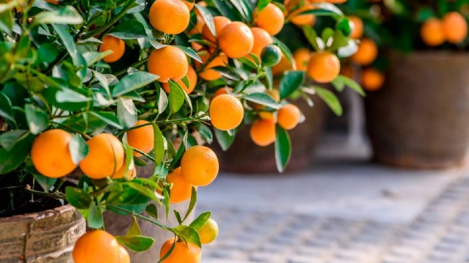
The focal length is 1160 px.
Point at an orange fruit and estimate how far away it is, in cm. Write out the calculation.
Location: (53, 153)
Edges: (49, 129), (55, 177)
Apparent size = √((55 - 49)² + (177 - 129)²) = 48 px
Physical size ≈ 4.5 cm
Depth = focal length × physical size / apparent size = 1160 × 4.5 / 48 = 108.8 cm
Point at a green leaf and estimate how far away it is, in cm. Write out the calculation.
Location: (282, 148)
Edges: (279, 125), (283, 172)
Apparent size = √((283 - 279)² + (172 - 125)²) = 47 px
Physical size ≈ 5.4 cm
Depth = focal length × physical size / apparent size = 1160 × 5.4 / 47 = 133.3 cm
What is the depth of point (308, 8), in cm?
139.1
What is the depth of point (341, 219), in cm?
197.3
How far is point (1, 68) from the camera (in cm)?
106.3
